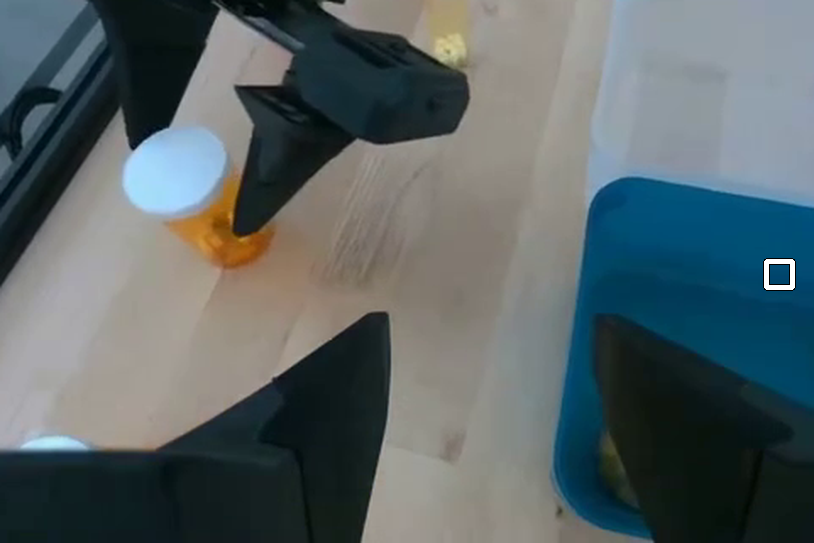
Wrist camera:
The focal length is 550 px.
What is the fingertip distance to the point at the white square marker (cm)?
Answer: 19.5 cm.
